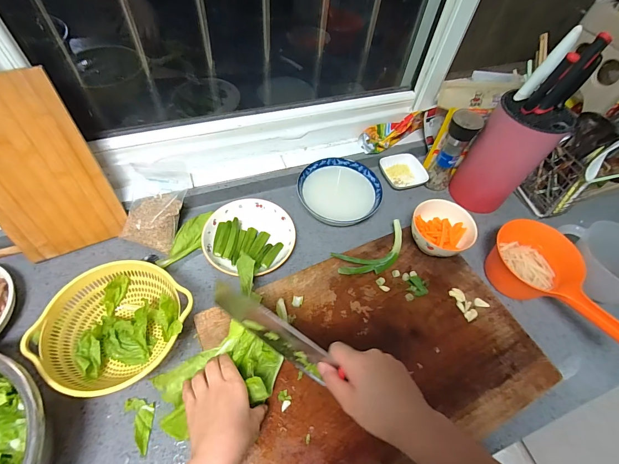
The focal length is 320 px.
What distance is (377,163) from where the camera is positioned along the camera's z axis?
0.755 m

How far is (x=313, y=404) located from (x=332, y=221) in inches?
13.51

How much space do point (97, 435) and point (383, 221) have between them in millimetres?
603

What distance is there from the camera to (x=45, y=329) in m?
0.445

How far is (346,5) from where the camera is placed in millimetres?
988

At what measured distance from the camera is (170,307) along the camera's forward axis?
0.469 metres

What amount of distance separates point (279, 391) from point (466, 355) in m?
0.303

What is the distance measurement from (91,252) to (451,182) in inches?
30.23

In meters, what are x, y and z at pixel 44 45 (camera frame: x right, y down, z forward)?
(-0.383, -0.270, 0.457)

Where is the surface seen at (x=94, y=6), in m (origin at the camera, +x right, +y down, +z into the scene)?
(-0.681, -0.712, 1.000)

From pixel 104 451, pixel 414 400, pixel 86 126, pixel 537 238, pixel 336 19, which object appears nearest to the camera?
pixel 414 400

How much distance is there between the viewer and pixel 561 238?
578 mm

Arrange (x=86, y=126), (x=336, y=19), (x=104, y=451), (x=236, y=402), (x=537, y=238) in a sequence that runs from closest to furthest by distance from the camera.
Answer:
(x=236, y=402), (x=104, y=451), (x=86, y=126), (x=537, y=238), (x=336, y=19)

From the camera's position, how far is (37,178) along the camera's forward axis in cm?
50.0

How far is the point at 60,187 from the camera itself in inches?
20.65

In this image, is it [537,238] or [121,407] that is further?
[537,238]

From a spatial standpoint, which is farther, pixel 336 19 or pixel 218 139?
pixel 336 19

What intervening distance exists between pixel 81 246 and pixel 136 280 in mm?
160

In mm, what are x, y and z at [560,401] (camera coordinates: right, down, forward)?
(409, 275, 516)

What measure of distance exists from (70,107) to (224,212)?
29.4 cm

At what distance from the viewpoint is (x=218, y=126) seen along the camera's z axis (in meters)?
0.639

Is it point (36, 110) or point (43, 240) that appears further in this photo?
point (43, 240)

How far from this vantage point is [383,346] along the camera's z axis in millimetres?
512
